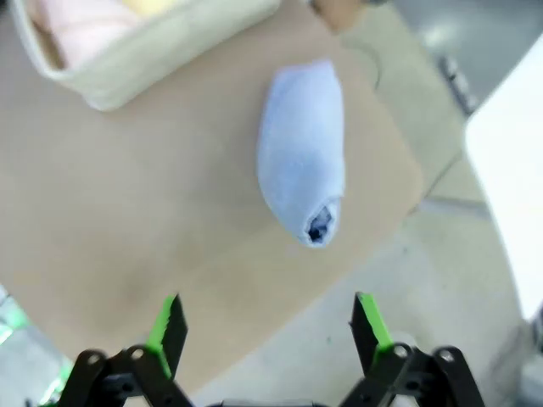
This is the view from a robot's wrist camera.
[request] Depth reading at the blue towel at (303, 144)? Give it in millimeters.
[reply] 261
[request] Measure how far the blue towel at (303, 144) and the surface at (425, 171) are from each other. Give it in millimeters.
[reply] 1453
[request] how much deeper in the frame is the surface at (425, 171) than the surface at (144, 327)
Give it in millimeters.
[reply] 1109
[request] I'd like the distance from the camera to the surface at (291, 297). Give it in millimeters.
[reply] 408
